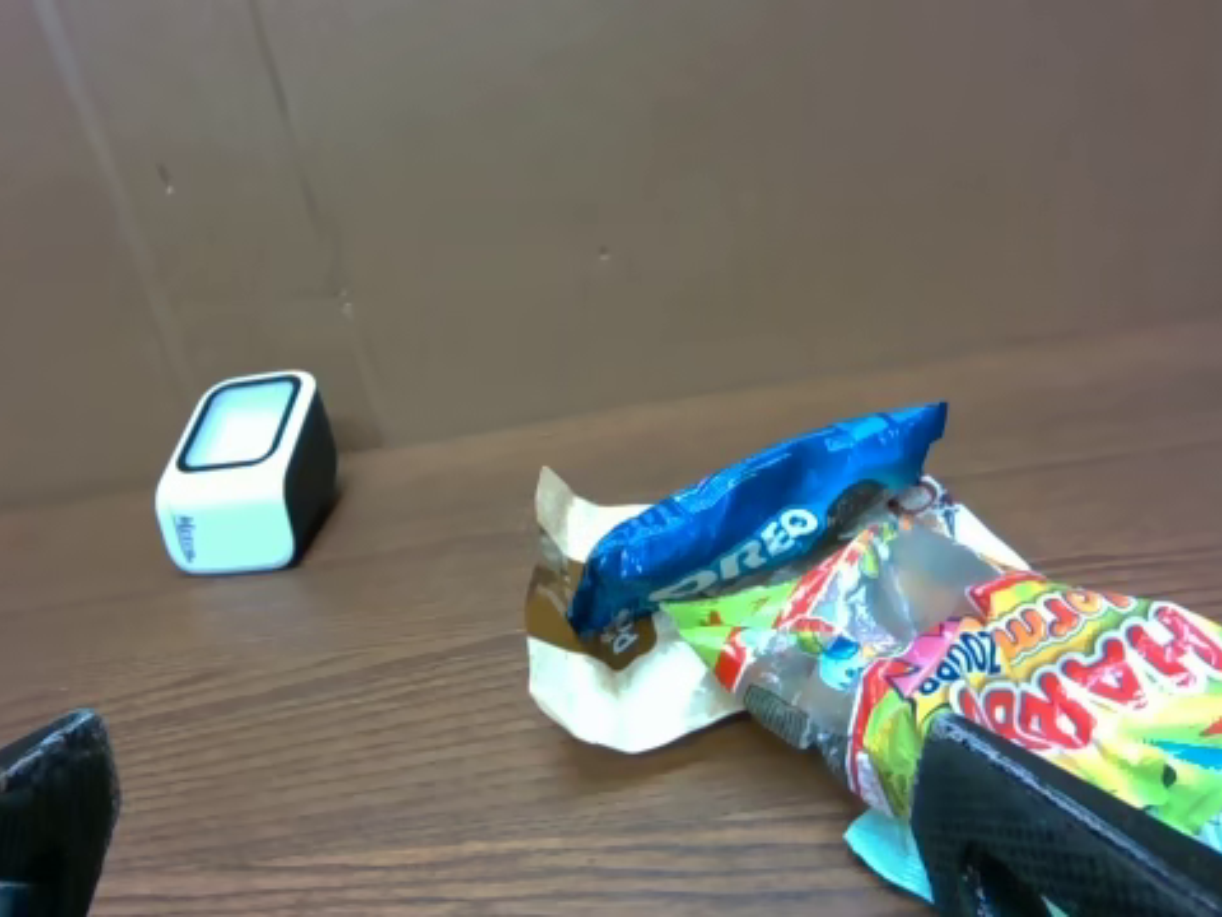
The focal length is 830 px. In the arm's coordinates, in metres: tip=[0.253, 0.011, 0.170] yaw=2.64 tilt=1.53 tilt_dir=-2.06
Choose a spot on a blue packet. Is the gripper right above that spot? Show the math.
Blue packet: at (757, 513)
Spot straight below the gripper: below the image
Error right in the image ≈ 0.081 m
Error up in the image ≈ 0.235 m
Image right, in the arm's axes = (cos(yaw), sin(yaw)) = (cos(2.64), sin(2.64)) = (-0.877, 0.481)
Image up, in the arm's axes = (-sin(yaw), cos(yaw)) = (-0.481, -0.877)
Move = error right × image right + error up × image up = 0.081 × (-0.877, 0.481) + 0.235 × (-0.481, -0.877) = (-0.184, -0.167) m
New position = tip + move = (0.253, 0.011) + (-0.184, -0.167) = (0.069, -0.156) m
Length of the move = √((-0.184)² + (-0.167)²) = 0.248 m
Lined up (within 0.02 m)? 0.248 ≥ 0.02, so no
